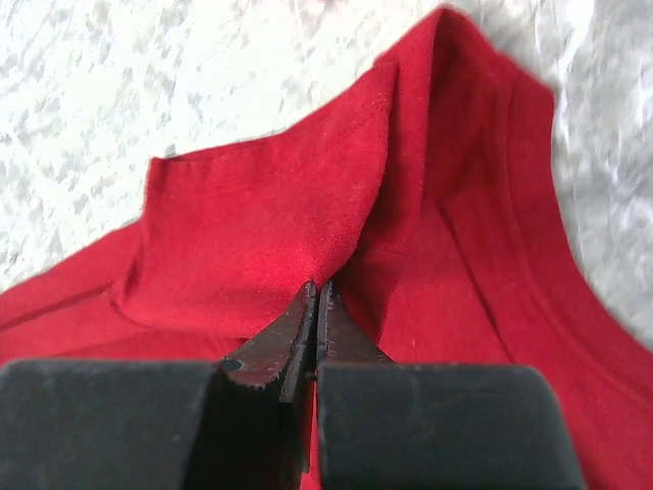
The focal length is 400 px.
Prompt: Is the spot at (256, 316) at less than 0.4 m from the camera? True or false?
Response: True

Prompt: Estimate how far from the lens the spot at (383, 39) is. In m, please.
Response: 0.202 m

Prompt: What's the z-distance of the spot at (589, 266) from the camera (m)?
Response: 0.190 m

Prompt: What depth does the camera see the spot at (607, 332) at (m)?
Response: 0.191 m

